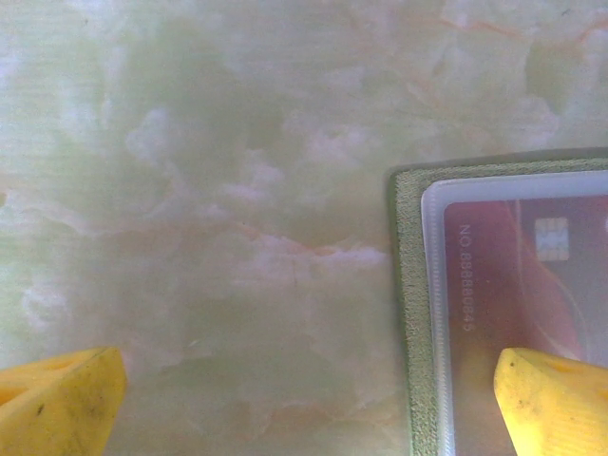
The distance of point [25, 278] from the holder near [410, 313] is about 10 cm.
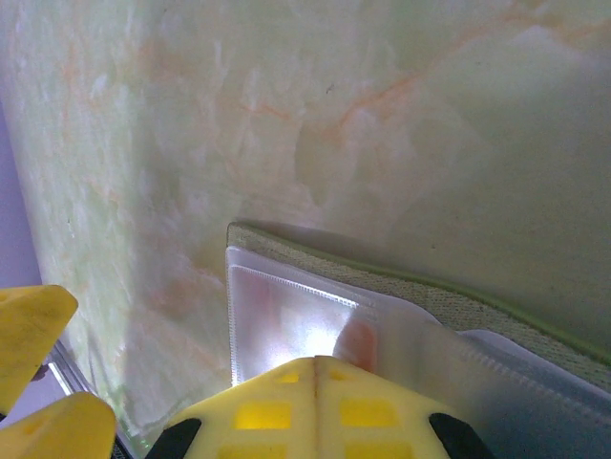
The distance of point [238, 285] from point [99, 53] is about 14 cm.
